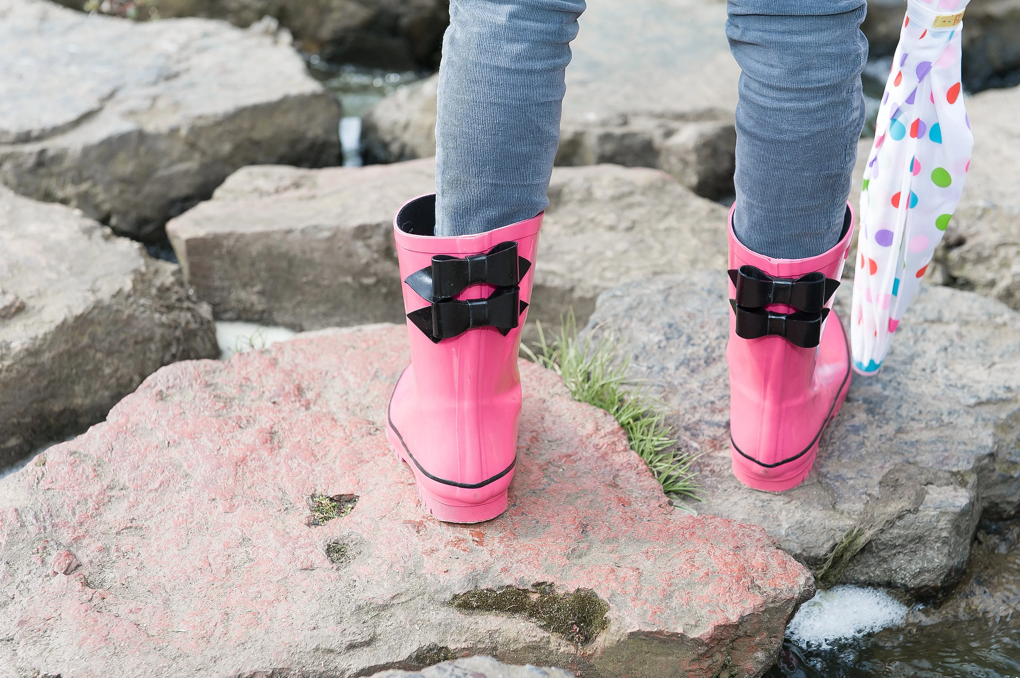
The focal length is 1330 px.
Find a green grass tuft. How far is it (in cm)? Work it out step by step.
Location: (619, 402)
Opposite edges: (538, 322), (697, 498)
Size in pixels = sqrt((697 - 538)**2 + (498 - 322)**2) = 237 px
Physical size ~ 21.1 cm
Depth = focal length * physical size / size in pixels = 1330 * 21.1 / 237 = 118.4 cm
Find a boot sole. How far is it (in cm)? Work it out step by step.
Location: (443, 507)
Opposite edges: (387, 438), (491, 519)
Size in pixels = sqrt((491 - 387)**2 + (519 - 438)**2) = 132 px
Physical size ~ 9.8 cm
Depth = focal length * physical size / size in pixels = 1330 * 9.8 / 132 = 98.7 cm
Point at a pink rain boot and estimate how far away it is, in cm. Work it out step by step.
Location: (460, 360)
Opposite edges: (432, 195), (457, 522)
Size in pixels = sqrt((457 - 432)**2 + (522 - 195)**2) = 328 px
Physical size ~ 23.7 cm
Depth = focal length * physical size / size in pixels = 1330 * 23.7 / 328 = 96.1 cm
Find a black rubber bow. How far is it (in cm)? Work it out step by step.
Location: (469, 272)
Opposite edges: (408, 285), (527, 260)
Size in pixels = sqrt((527 - 408)**2 + (285 - 260)**2) = 122 px
Physical size ~ 8.4 cm
Depth = focal length * physical size / size in pixels = 1330 * 8.4 / 122 = 91.6 cm
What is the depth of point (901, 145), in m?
1.087
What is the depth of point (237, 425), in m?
1.089
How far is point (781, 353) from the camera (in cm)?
100.4
